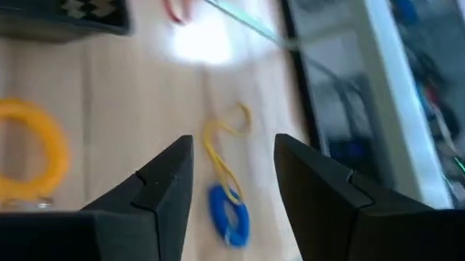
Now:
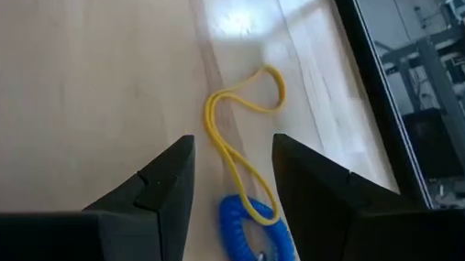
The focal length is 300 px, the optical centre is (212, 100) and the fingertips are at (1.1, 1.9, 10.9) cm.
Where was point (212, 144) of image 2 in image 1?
[207, 153]
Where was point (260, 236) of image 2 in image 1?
[232, 212]
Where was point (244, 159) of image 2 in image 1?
[225, 164]
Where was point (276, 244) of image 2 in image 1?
[240, 218]
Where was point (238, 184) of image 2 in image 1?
[222, 179]
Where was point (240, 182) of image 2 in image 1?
[223, 178]
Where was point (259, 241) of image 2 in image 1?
[232, 214]
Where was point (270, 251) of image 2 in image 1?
[237, 221]
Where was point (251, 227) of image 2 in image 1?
[228, 206]
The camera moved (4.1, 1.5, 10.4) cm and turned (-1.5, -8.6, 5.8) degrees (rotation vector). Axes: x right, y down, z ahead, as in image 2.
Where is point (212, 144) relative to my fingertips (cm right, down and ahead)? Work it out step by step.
In image 1: (207, 153)
Lens distortion: small
Without the rotation = (207, 153) rotated by (1.5, 8.6, -5.8) degrees = (257, 143)
Parallax in x = 257 - 212 = 45 px
Pixels from centre = 257 - 212 = 45 px
Depth = (focal length · move right - pixels from centre · move ahead) / parallax = (300 · 4.1 - 45 · 10.4) / 45 = (1230 - 468) / 45 = 762 / 45 = 16.9 cm
Right of the camera = (x - centre x) · depth / focal length = (212 - 212) · 16.9 / 300 = 0.0 cm
Down from the camera = (y - centre y) · depth / focal length = (144 - 100) · 16.9 / 300 = 2.5 cm
Offset = (right, down, depth) - fingertips = (0.0, 2.5, 16.9) - (1.1, 1.9, 10.9) = (-1.1, 0.6, 6.0) cm
Between the fingers? no
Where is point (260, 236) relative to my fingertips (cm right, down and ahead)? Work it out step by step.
In image 1: (232, 212)
Lens distortion: small
Without the rotation = (232, 212) rotated by (1.5, 8.6, -5.8) degrees = (289, 201)
Parallax in y = 201 - 236 = -35 px
Pixels from centre = 201 - 100 = 101 px
Depth = (focal length · move down - pixels from centre · move ahead) / parallax = (300 · 1.5 - 101 · 10.4) / (-35) = (450 - 1050.4) / (-35) = -600.4 / (-35) = 17.2 cm
Right of the camera = (x - centre x) · depth / focal length = (260 - 212) · 17.2 / 300 = 2.8 cm
Down from the camera = (y - centre y) · depth / focal length = (236 - 100) · 17.2 / 300 = 7.8 cm
Offset = (right, down, depth) - fingertips = (2.8, 7.8, 17.2) - (1.1, 1.9, 10.9) = (1.7, 5.9, 6.3) cm
Between the fingers? no
